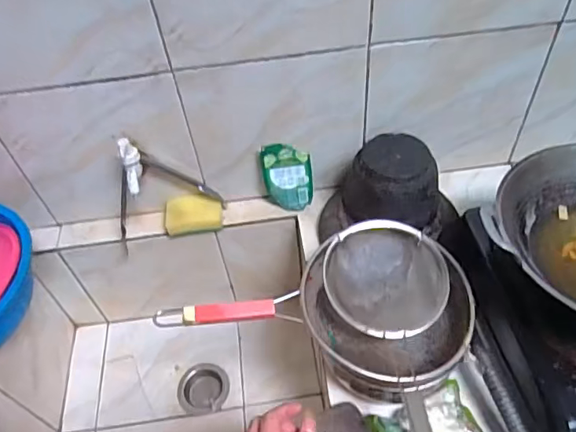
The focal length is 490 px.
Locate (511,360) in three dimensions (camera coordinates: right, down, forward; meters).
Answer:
(0.311, 0.200, 0.675)

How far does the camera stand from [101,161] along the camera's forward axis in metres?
0.849

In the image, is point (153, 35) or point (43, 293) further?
point (43, 293)

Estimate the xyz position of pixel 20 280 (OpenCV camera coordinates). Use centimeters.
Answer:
(-40.3, 9.8, 73.1)

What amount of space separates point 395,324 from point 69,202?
0.626 meters

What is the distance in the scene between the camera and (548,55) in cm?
80.3

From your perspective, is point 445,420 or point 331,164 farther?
point 331,164

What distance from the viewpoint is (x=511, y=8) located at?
0.721 metres

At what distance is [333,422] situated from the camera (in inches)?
25.89

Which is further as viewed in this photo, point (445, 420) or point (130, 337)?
point (130, 337)

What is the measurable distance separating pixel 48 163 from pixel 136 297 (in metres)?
0.354

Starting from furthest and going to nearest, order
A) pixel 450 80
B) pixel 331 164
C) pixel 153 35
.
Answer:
pixel 331 164
pixel 450 80
pixel 153 35

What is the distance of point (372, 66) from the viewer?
30.53 inches

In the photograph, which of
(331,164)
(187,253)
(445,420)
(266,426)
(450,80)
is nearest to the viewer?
(266,426)

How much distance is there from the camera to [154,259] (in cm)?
99.5

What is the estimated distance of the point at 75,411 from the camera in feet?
3.245

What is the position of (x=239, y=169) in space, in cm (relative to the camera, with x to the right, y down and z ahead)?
(-9.2, -8.8, 91.6)

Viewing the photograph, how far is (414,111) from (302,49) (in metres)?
0.231

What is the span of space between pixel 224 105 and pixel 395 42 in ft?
0.955

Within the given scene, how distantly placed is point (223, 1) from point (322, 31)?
0.493ft

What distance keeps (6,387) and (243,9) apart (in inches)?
28.96

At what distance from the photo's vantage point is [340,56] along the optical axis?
75.6cm

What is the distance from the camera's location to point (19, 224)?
2.640ft
